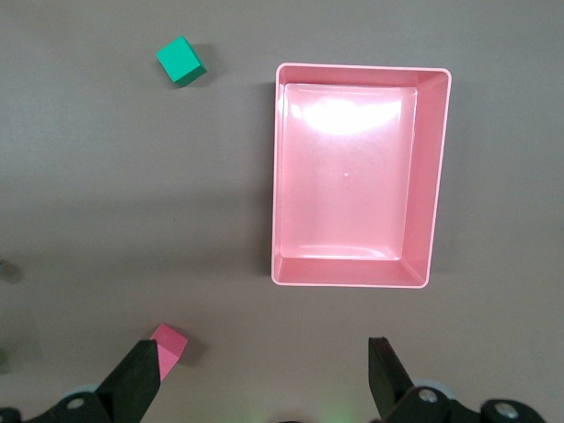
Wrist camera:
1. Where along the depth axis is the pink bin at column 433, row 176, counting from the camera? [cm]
52.3 centimetres
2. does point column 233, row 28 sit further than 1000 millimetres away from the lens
No
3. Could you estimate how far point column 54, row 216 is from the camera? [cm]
63.0 centimetres
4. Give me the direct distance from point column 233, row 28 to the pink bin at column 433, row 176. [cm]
38.5 centimetres
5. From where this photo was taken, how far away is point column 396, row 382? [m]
0.114 metres
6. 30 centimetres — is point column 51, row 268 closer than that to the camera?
No
